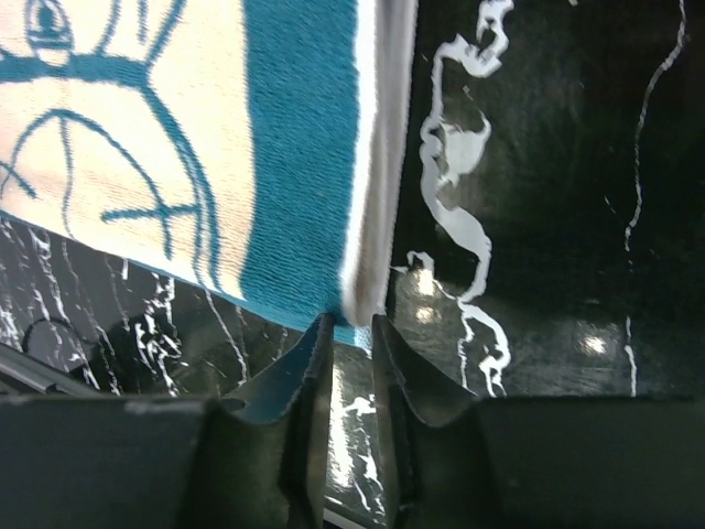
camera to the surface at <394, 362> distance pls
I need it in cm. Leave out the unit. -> 9.9
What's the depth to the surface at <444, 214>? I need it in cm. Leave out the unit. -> 15.4
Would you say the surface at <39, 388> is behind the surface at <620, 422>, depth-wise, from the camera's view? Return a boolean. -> True
